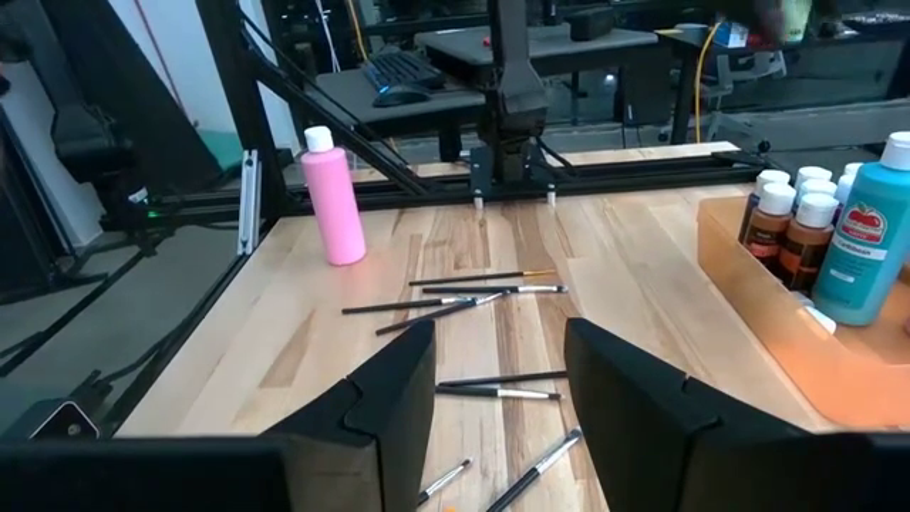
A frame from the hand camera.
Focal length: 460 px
Query: Sliding the pink bottle @ (x=327, y=171) away from the blue bottle @ (x=870, y=242)? Push it left or right, as the camera sees it?
(a) left (b) right
Result: (a) left
Query: Starting at the blue bottle @ (x=870, y=242) and applying the offset to the pink bottle @ (x=327, y=171) twice, on which side of the pink bottle @ (x=327, y=171) do you land, left or right?
(a) right (b) left
Result: (b) left
